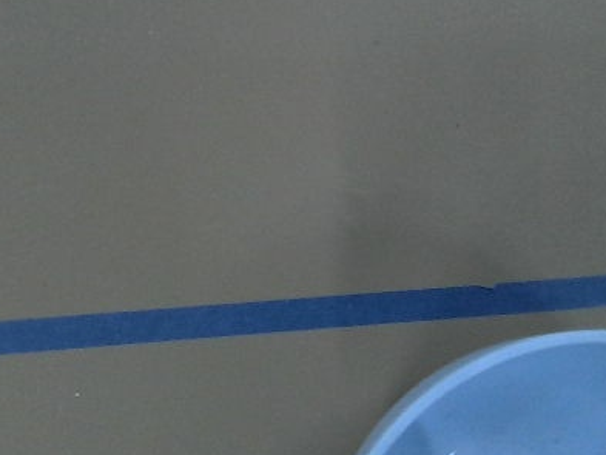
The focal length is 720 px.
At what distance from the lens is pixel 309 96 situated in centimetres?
21.9

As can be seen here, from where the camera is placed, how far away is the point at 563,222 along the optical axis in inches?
8.97

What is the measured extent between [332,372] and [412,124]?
0.266ft

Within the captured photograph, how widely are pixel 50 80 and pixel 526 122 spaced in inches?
5.76

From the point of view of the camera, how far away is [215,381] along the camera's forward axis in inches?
8.60

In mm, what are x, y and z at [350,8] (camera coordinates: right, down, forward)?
(15, -67, 220)

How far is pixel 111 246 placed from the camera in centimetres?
21.4

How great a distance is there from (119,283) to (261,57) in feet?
0.264

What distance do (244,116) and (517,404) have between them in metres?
0.119

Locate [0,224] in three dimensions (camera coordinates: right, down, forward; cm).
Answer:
(-8.9, -0.1, 21.1)

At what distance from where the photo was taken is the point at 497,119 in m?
0.225

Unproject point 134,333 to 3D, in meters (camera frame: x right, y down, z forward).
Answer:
(-0.051, 0.032, 0.216)

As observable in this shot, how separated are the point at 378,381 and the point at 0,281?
0.388 ft

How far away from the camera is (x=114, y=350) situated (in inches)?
8.47

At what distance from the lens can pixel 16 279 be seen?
21.2 centimetres

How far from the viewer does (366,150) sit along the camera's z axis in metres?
0.221

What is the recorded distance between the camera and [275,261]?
21.9 centimetres
